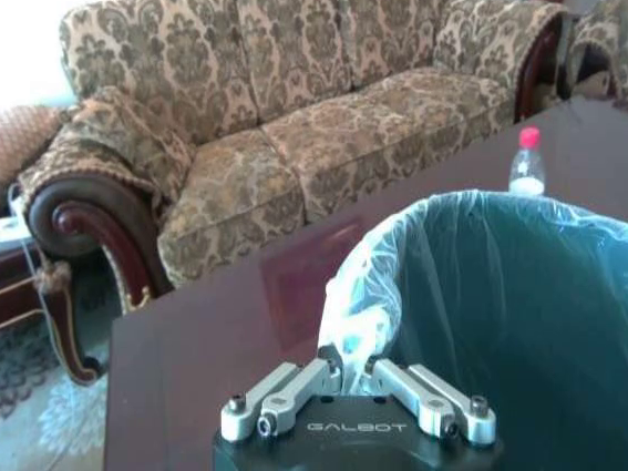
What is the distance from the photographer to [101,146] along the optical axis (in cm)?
128.4

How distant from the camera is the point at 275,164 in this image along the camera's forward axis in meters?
1.466

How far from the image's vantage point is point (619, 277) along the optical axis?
236mm

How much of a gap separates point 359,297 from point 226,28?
173.2 cm

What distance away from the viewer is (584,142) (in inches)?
42.01

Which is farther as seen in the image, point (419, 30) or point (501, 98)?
point (419, 30)

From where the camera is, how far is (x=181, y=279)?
1317 mm

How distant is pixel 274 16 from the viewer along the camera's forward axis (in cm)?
176.9

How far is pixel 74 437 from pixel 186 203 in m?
0.754

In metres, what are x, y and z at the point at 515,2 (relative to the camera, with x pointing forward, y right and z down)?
(1.720, 0.986, -0.854)

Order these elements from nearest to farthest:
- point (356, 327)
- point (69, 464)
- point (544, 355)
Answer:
point (356, 327)
point (544, 355)
point (69, 464)

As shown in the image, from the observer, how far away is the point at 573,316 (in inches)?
10.13

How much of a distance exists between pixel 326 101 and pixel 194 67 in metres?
0.645

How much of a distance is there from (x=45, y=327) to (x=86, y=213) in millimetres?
770

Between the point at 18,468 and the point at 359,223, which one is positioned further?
the point at 18,468

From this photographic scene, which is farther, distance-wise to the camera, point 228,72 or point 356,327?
point 228,72

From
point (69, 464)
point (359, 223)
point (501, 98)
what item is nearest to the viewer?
point (359, 223)

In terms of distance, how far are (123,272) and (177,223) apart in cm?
22.4

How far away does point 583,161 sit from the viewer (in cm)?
99.2

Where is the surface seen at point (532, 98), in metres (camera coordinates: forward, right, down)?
(1.749, 1.085, -0.513)

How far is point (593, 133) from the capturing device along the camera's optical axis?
1.098 meters

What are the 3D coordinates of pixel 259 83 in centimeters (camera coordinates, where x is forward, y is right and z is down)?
(179.7, -26.8, -56.5)

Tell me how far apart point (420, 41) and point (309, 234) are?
4.808ft
